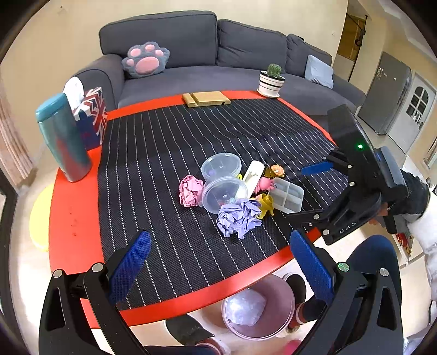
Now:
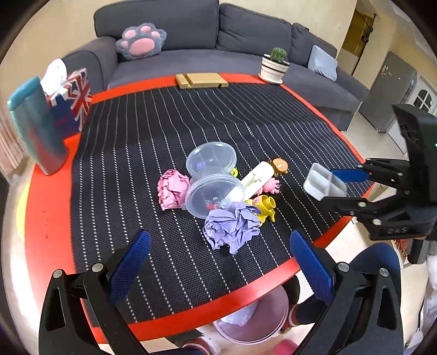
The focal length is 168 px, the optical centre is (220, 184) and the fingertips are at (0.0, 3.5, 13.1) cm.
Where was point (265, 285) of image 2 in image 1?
[268, 266]
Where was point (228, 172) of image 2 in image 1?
[234, 176]
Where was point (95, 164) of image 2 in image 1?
[120, 172]
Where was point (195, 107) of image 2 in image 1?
[203, 124]
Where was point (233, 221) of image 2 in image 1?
[239, 211]
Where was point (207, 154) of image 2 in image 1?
[217, 163]
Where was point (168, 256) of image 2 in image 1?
[188, 243]
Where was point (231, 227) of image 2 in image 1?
[238, 215]
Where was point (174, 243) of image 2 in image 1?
[193, 233]
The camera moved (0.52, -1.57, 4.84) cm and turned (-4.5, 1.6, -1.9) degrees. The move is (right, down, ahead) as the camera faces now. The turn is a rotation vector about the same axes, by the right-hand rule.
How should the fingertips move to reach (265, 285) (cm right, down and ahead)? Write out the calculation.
In image 1: (268, 266)
Lens distortion: too large to triangulate
Depth ≈ 14.9 cm
Right of the camera ≈ 4.7 cm
Down from the camera ≈ 10.5 cm
Offset = (right, down, depth) - fingertips = (4.7, 10.5, 14.9) - (0.0, 3.5, 13.1) = (4.7, 7.0, 1.8) cm
Would closing now pinch that exact spot? no
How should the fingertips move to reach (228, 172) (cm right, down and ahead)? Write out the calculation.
In image 1: (234, 176)
Lens distortion: small
Without the rotation = (234, 176) rotated by (4.5, -1.6, 1.9) degrees = (230, 163)
Parallax in y = 163 - 172 = -9 px, too small to triangulate
Depth ≈ 18.3 cm
Right of the camera = (x - centre x) * depth / focal length = (228 - 220) * 18.3 / 168 = 0.9 cm
Down from the camera = (y - centre y) * depth / focal length = (172 - 184) * 18.3 / 168 = -1.3 cm
Offset = (right, down, depth) - fingertips = (0.9, -1.3, 18.3) - (0.0, 3.5, 13.1) = (0.9, -4.8, 5.2) cm
Would closing now pinch that exact spot? no
